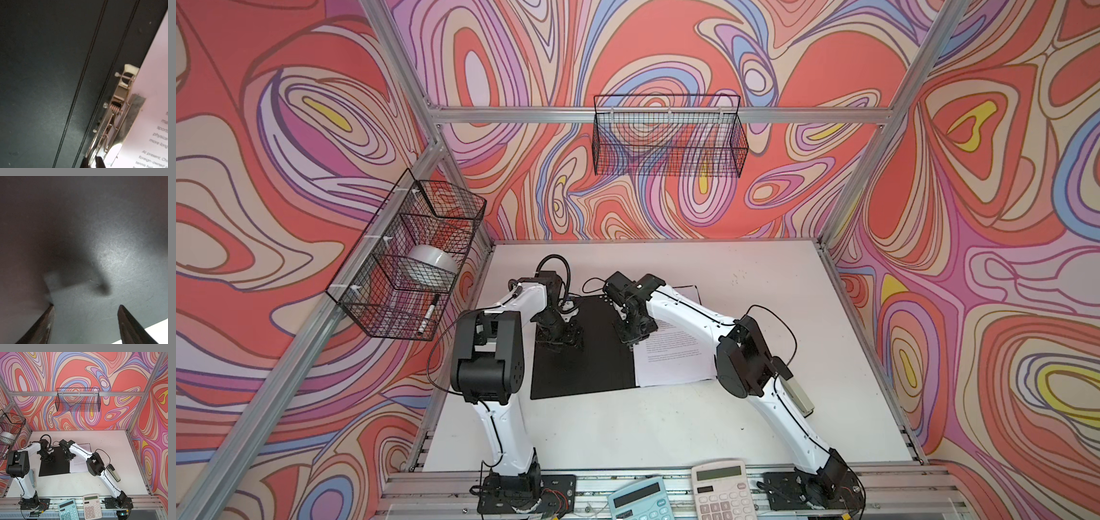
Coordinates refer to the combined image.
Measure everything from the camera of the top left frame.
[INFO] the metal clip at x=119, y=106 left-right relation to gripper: right
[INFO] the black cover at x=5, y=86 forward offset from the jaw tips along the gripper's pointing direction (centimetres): 3.5
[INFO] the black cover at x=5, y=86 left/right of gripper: left
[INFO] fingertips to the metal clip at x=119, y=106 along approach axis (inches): 0.8
